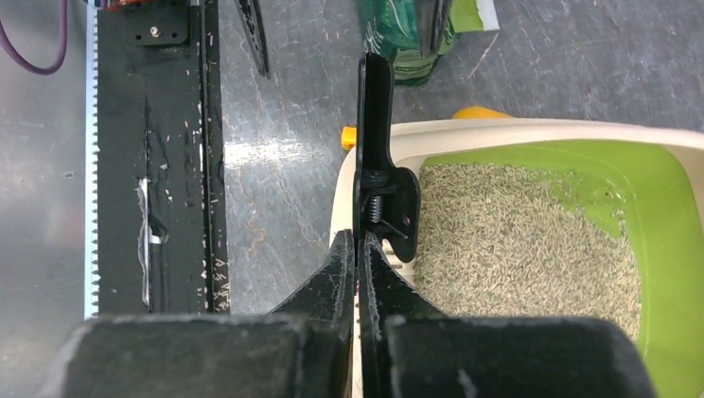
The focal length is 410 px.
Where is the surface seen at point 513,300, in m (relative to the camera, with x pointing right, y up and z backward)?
(0.167, -0.105, -0.418)

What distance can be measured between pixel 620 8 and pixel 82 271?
70.1cm

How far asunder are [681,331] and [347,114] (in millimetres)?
411

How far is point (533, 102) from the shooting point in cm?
47.6

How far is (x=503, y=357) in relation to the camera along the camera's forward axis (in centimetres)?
3.2

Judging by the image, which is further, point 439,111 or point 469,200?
point 439,111

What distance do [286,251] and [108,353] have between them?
42.3 cm

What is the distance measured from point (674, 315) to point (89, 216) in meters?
0.622

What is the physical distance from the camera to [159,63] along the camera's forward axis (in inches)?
18.53

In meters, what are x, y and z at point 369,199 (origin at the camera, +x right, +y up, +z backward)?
(0.006, 0.000, -0.144)

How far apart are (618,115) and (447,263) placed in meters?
0.281

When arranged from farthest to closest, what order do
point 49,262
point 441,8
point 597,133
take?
point 49,262 > point 597,133 > point 441,8

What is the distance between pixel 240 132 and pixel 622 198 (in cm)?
44.1

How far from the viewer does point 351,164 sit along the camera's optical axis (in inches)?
14.71

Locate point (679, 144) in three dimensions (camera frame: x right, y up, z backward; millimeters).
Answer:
(267, 45, -321)

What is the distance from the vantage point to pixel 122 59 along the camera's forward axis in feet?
1.540

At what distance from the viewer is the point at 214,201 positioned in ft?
1.498

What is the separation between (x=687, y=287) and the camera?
0.390m

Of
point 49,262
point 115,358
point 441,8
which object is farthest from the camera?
point 49,262

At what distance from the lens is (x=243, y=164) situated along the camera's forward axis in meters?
0.461

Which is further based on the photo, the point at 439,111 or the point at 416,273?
the point at 439,111

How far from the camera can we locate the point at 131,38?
469 mm
